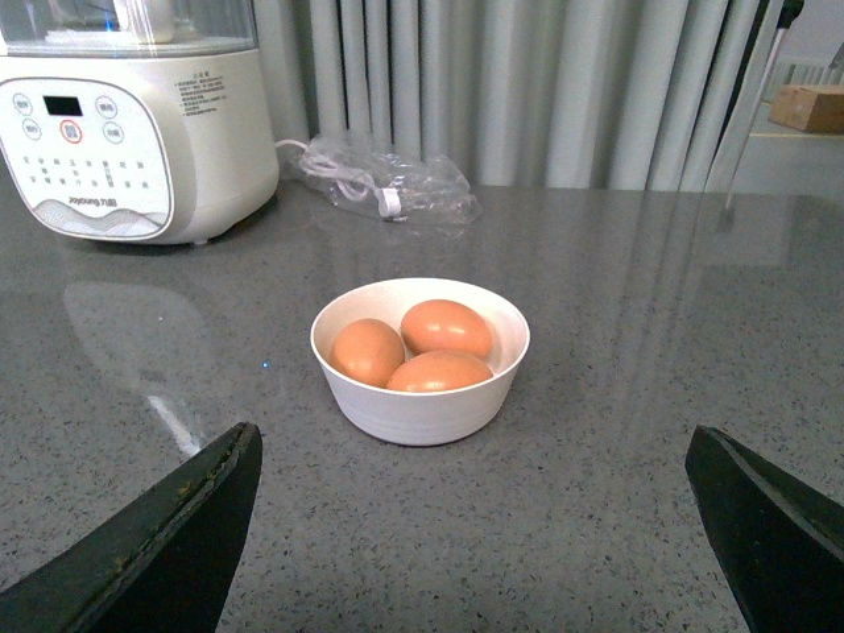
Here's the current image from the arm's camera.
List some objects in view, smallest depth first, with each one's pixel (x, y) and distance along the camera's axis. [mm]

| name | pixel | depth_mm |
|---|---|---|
| white bowl | [430, 418] | 252 |
| brown egg | [434, 371] | 261 |
| brown egg | [368, 351] | 282 |
| brown egg | [429, 326] | 308 |
| white kitchen appliance | [121, 120] | 409 |
| clear plastic bag | [361, 174] | 622 |
| white power cord | [354, 183] | 629 |

